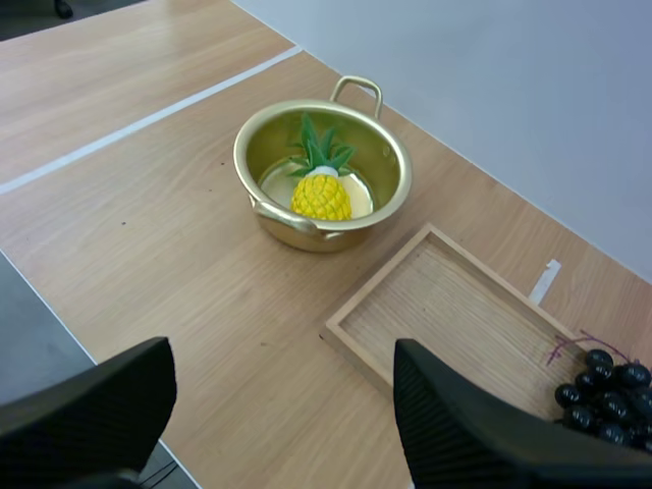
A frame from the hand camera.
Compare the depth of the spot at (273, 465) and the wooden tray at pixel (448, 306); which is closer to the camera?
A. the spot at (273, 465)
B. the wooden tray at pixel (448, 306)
A.
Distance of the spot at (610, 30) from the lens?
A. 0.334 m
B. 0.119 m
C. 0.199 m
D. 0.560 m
A.
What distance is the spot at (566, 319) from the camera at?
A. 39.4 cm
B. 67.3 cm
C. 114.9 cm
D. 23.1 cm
A.
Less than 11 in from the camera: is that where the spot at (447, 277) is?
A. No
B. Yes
A.
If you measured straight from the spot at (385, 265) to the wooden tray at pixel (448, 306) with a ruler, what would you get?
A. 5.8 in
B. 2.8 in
B.
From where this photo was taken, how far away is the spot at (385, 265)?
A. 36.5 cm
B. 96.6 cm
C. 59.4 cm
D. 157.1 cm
A.
